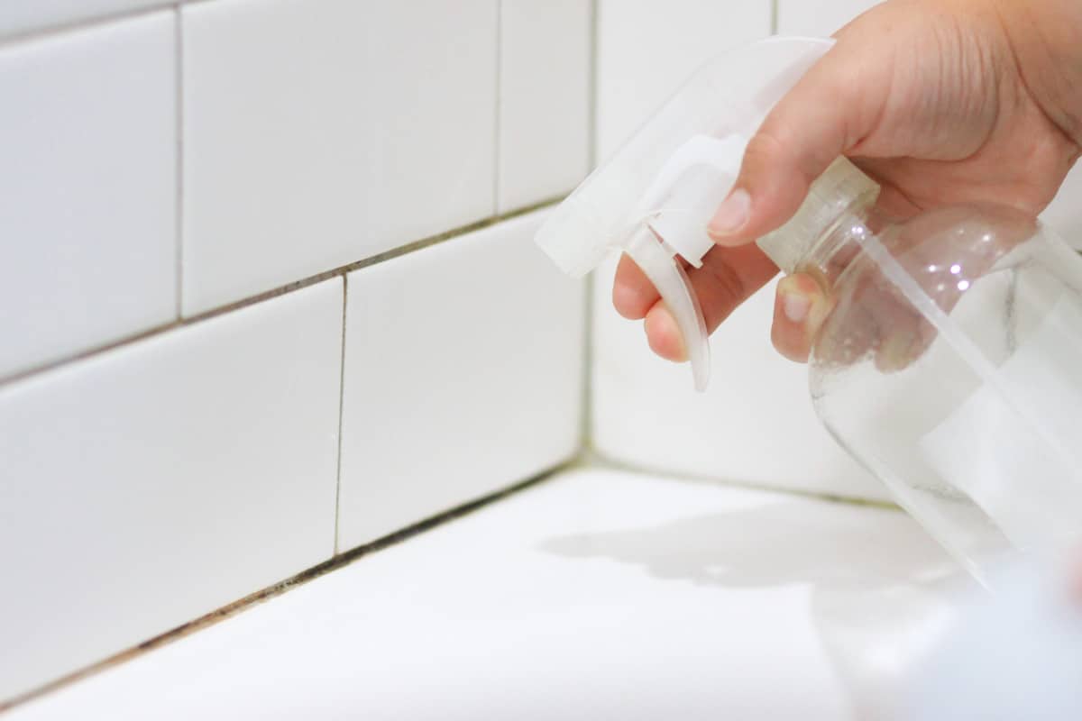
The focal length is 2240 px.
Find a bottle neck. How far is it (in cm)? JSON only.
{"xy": [839, 243], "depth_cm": 67.3}
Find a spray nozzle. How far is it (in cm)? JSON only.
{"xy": [676, 180], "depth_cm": 63.2}
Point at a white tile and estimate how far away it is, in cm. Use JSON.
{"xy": [455, 376], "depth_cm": 75.1}
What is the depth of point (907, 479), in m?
0.70
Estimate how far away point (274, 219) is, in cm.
66.7
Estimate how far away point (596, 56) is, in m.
0.78
